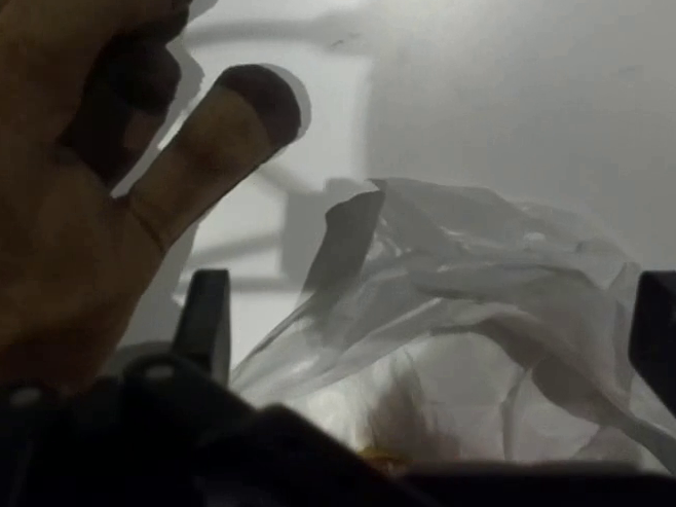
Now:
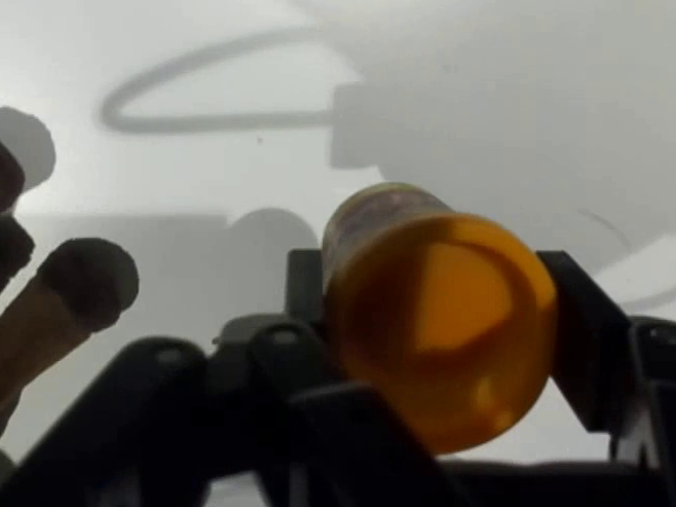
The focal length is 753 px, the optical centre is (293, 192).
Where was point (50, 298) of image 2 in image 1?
[234, 99]
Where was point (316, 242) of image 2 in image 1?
[490, 59]
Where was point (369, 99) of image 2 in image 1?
out of view
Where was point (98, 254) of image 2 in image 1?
[269, 78]
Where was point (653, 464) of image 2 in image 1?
on the gripper
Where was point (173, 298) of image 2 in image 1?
[346, 127]
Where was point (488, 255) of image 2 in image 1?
moved
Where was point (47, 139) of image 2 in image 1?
out of view
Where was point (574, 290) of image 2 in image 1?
on the gripper
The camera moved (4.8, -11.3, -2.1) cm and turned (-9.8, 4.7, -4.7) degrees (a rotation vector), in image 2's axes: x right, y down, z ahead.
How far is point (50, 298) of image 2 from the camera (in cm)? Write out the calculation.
In image 1: (234, 99)
Lens distortion: small
With the camera's turn undone = (234, 99) rotated by (9.8, -4.7, 4.7) degrees = (181, -45)
Parallax in y = -45 − 298 = -343 px
Pixels from centre = -45 − 192 = -237 px
Depth = (focal length × move down − pixels from centre × move ahead) ÷ parallax = (753 × (-11.3) − (-237) × (-2.1)) ÷ (-343) = (-8508.9 − 497.7) ÷ (-343) = -9006.6 ÷ (-343) = 26.3 cm
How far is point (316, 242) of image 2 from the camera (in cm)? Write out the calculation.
In image 1: (490, 59)
Lens distortion: small
With the camera's turn undone = (490, 59) rotated by (9.8, -4.7, 4.7) degrees = (448, -60)
Parallax in y = -60 − 242 = -302 px
Pixels from centre = -60 − 192 = -252 px
Depth = (focal length × move down − pixels from centre × move ahead) ÷ parallax = (753 × (-11.3) − (-252) × (-2.1)) ÷ (-302) = (-8508.9 − 529.2) ÷ (-302) = -9038.1 ÷ (-302) = 29.9 cm
